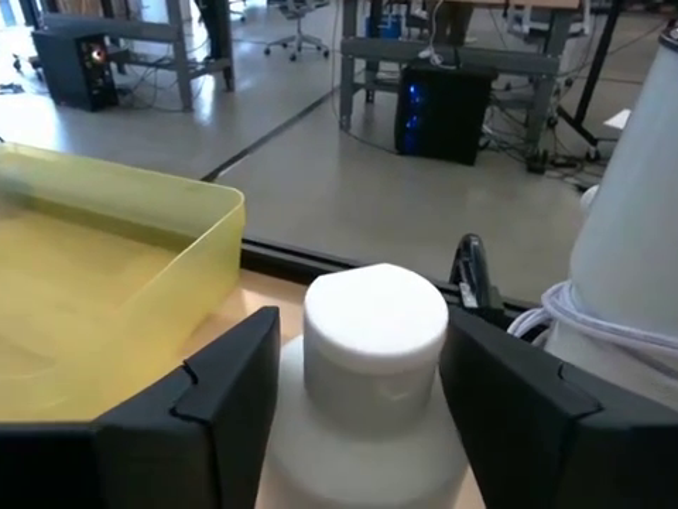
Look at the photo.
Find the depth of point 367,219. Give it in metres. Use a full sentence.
The distance between the lens and point 367,219 is 2.051m.
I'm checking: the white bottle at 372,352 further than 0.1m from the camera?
no
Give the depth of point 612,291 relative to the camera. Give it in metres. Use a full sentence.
From where the picture was taken, point 612,291 is about 0.175m away.
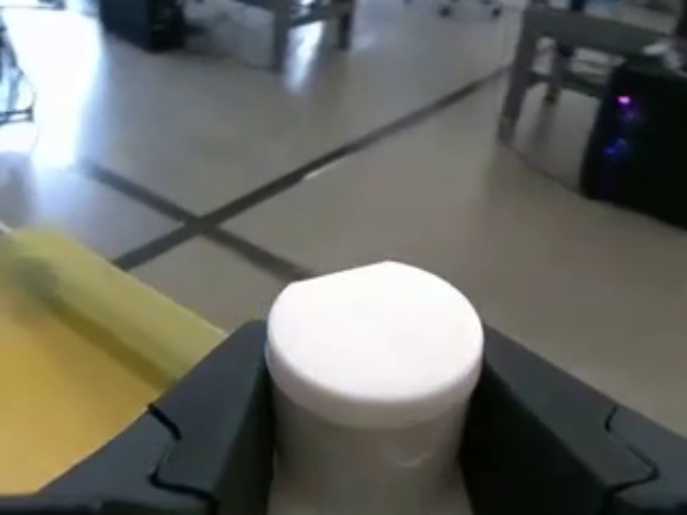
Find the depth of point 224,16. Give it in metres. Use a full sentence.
The distance between the lens and point 224,16 is 3.507m.
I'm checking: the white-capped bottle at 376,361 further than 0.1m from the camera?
no
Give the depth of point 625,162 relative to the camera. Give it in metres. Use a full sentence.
From where the picture was taken, point 625,162 is about 2.463m away.
